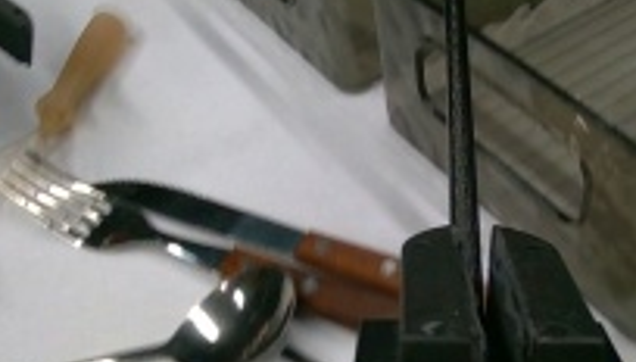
depth separation the surface at (547, 313) to the surface at (288, 20): 26.0 centimetres.
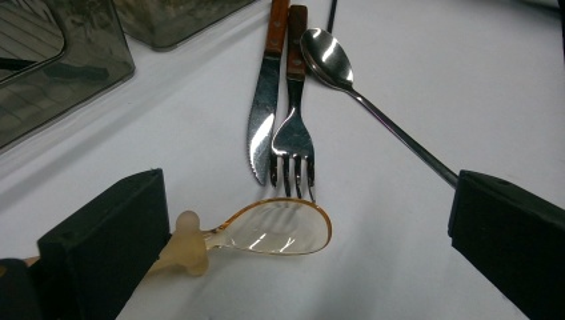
depth separation the fork @ (293, 134) to the surface at (379, 35): 8.7 centimetres.
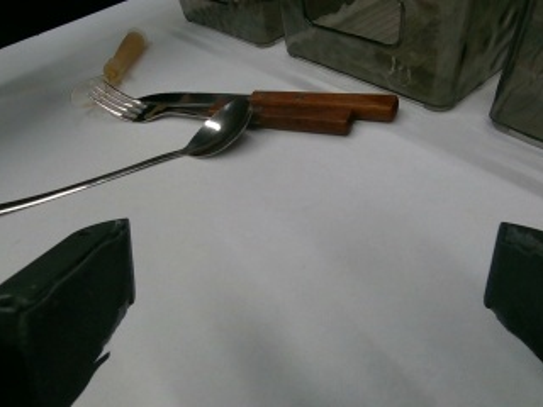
depth separation the wooden-handled knife @ (319, 105) to the small pale-handled utensil @ (123, 55): 11.4 centimetres.
